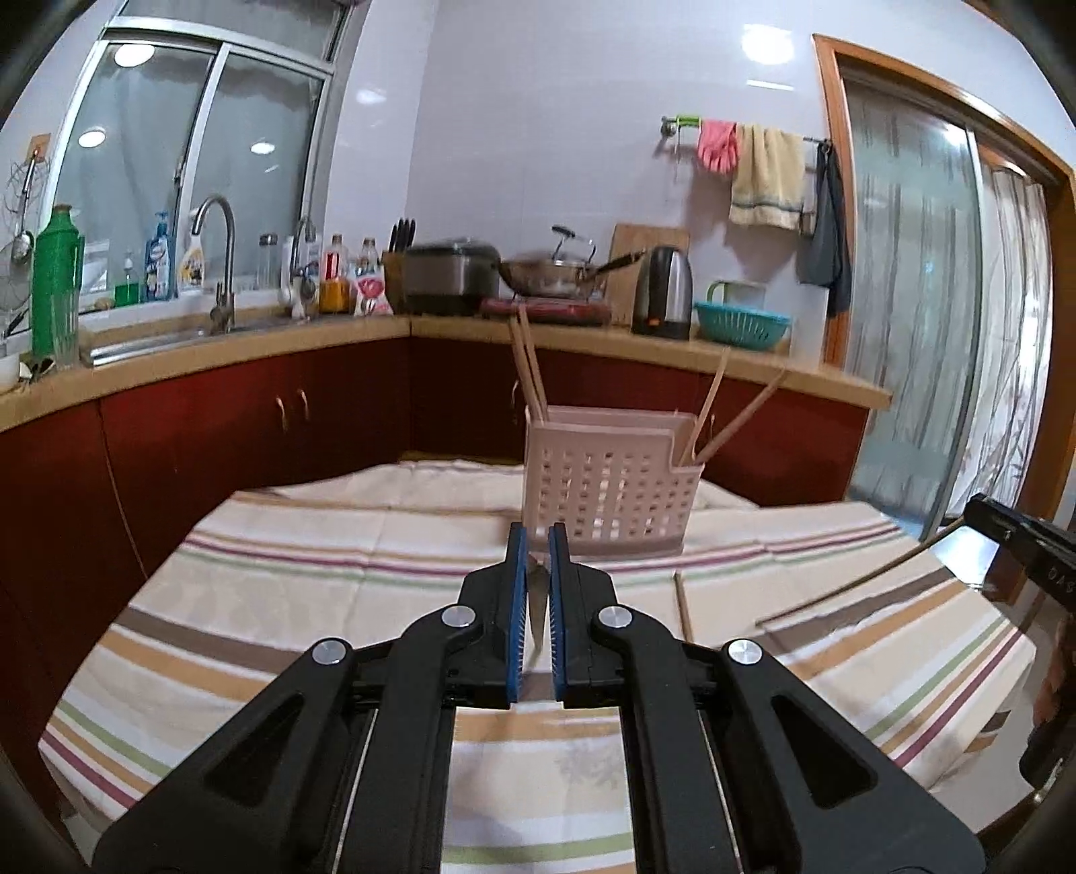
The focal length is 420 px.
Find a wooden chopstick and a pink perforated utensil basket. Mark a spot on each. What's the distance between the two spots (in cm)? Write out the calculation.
Wooden chopstick: pixel (689, 450), depth ≈ 43.2 cm
Pink perforated utensil basket: pixel (603, 474), depth ≈ 38.4 cm
Difference in the image plane ≈ 10.6 cm
Depth difference = 43.2 - 38.4 = 4.8 cm
Distance = √(difference in the image plane² + depth difference²) = √(10.6² + 4.8²) = 11.6 cm
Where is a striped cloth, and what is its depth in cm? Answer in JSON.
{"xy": [207, 614], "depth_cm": 25.1}
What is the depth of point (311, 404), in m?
0.77
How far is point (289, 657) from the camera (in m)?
0.24
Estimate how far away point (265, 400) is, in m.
0.66
